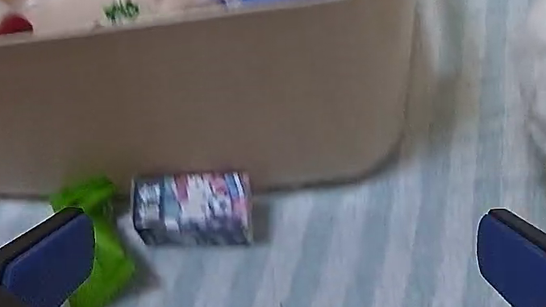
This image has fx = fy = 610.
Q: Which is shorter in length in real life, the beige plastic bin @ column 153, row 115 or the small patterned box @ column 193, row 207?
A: small patterned box
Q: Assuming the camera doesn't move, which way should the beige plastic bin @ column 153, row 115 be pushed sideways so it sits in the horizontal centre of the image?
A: right
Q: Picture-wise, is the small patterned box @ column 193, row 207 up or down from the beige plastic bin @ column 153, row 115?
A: down
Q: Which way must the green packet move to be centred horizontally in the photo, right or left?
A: right
